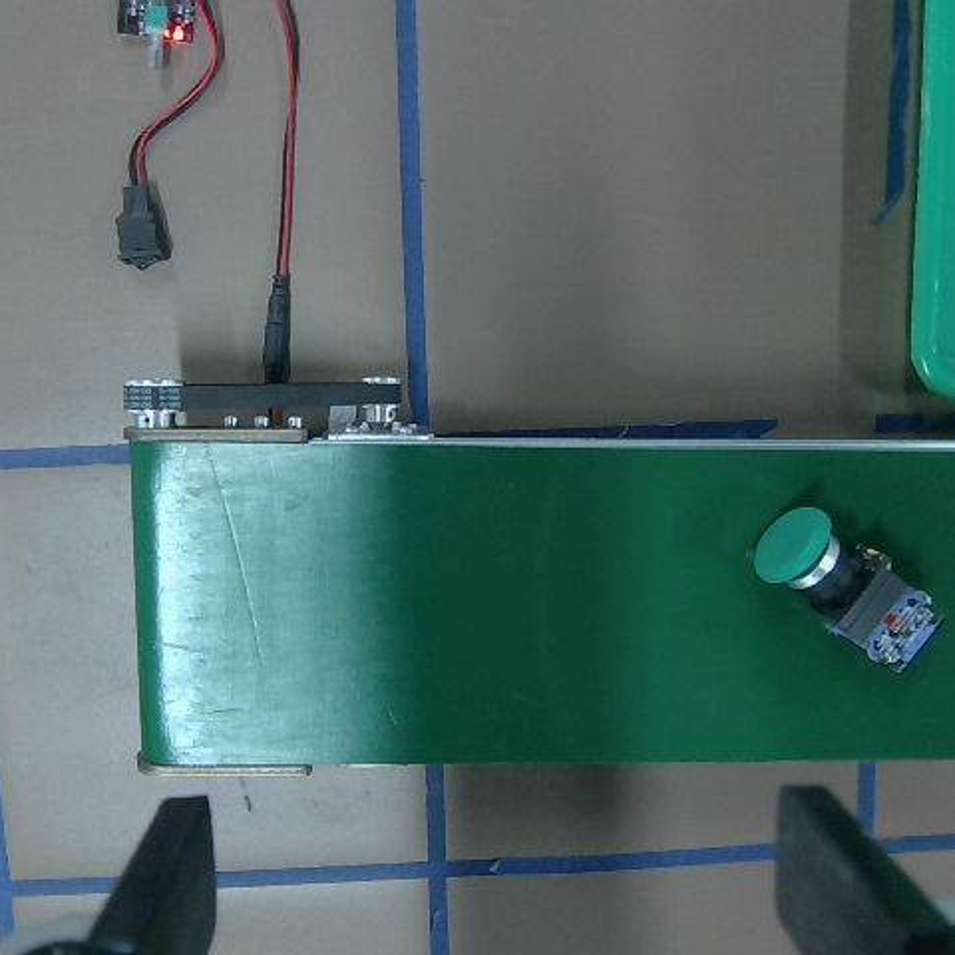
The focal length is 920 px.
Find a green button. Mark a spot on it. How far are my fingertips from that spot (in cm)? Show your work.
Where the fingertips would meet: pixel (487, 812), depth ≈ 16.0 cm
Green button: pixel (792, 546), depth ≈ 40.9 cm
Forward = object depth − fingertip depth = 40.9 − 16.0 = 24.9 cm
Right of the fingertips ≈ 15.5 cm
Down from the fingertips ≈ -2.9 cm
Distance = √(forward² + right² + down²) = √(24.9² + 15.5² + (-2.9)²) = 29.5 cm
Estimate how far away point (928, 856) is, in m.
0.52
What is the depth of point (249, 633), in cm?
41.6
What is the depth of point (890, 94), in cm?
46.0
